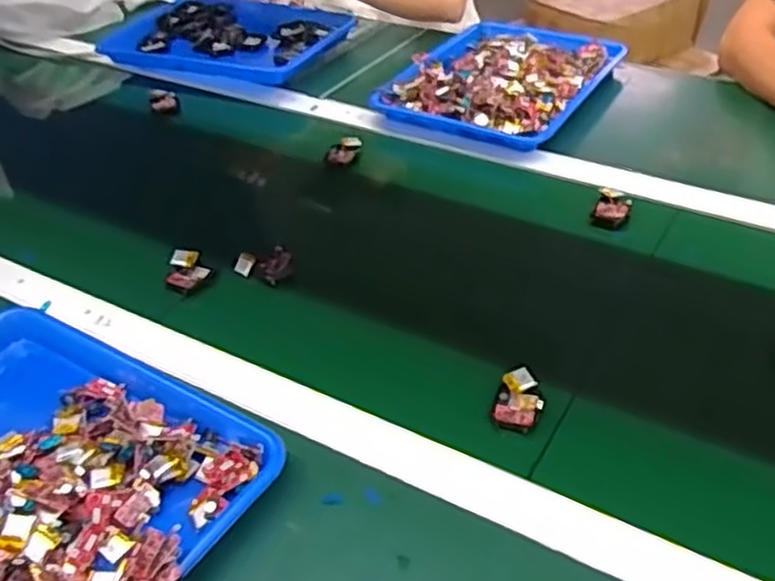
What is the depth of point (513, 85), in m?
0.99
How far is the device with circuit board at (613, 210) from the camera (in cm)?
79.1
